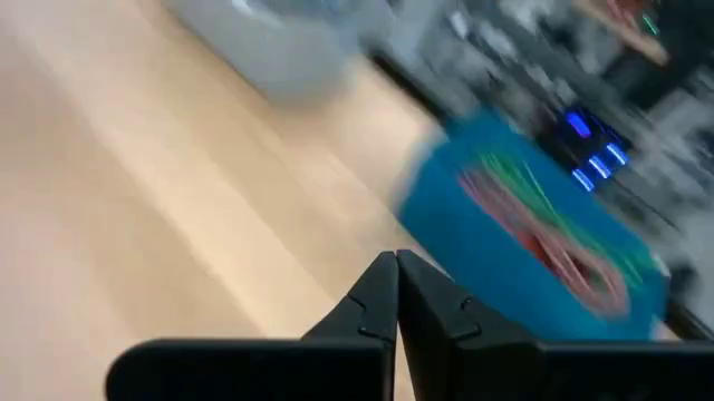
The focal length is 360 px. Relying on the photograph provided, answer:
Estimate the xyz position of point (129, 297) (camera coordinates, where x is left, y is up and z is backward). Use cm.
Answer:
(11.2, -4.7, -17.2)

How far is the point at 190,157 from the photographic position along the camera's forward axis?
23.5 centimetres

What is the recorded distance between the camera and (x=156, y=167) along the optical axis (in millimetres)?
220

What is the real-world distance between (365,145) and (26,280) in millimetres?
242

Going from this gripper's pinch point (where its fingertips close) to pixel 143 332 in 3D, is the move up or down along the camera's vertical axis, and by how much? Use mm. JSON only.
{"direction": "down", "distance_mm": 43}

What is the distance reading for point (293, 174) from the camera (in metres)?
0.266

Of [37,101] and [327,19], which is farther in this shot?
[327,19]

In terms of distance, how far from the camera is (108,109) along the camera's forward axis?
0.229m

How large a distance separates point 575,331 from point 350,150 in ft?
0.684

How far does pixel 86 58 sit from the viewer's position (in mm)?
245

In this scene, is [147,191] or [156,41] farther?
[156,41]

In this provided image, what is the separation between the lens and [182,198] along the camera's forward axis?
21.5cm

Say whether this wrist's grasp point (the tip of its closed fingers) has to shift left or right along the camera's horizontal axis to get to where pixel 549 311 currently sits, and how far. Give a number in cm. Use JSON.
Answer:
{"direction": "right", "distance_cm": 10.7}

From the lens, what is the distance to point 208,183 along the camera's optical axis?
0.229 m

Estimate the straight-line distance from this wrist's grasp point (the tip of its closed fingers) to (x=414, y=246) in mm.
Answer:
169

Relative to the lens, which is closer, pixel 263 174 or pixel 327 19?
pixel 263 174

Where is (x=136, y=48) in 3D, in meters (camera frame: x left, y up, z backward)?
(0.173, 0.117, -0.272)

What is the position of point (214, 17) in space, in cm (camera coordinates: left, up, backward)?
(11.7, 14.7, -28.3)

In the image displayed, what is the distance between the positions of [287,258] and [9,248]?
130 mm

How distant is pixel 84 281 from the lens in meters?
0.167

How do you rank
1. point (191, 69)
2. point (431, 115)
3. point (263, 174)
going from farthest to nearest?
point (431, 115) → point (191, 69) → point (263, 174)

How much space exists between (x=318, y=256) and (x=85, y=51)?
21.8cm

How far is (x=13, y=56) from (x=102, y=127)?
0.237ft

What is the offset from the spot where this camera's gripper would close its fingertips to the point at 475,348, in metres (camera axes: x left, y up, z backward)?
(-0.006, -0.003, 0.057)

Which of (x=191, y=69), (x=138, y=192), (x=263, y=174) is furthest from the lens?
(x=191, y=69)

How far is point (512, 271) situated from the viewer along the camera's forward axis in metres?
0.233

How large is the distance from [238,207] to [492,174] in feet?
0.654
